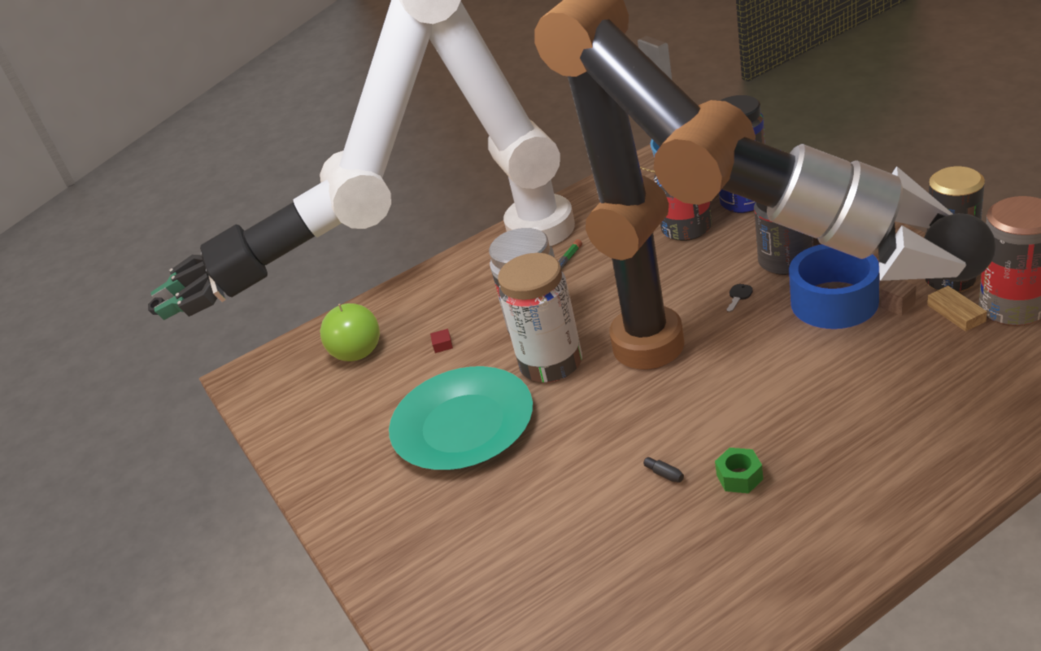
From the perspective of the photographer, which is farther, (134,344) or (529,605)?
(134,344)

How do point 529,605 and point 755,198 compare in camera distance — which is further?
point 529,605

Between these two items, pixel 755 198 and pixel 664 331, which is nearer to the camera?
pixel 755 198

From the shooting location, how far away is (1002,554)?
1891 mm

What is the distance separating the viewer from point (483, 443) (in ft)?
3.530

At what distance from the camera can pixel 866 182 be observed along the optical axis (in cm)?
81.9

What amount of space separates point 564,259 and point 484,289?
10.9cm

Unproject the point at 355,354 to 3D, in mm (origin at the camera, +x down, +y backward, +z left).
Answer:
(34, -1213, 196)

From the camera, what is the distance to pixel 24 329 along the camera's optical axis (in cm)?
324.6

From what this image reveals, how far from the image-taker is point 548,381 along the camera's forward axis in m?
1.130

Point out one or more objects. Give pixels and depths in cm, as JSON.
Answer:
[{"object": "key", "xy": [738, 294], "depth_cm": 118.6}, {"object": "ball", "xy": [964, 242], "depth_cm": 82.6}]

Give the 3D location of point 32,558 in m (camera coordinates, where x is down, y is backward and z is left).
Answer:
(0.552, -2.409, 1.155)

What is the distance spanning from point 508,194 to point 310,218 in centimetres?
211.5

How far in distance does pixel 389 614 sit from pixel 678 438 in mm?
334

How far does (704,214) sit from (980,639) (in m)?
1.017

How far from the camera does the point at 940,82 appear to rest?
3.296 m

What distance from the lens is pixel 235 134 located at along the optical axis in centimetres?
410.9

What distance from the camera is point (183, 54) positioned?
173.59 inches
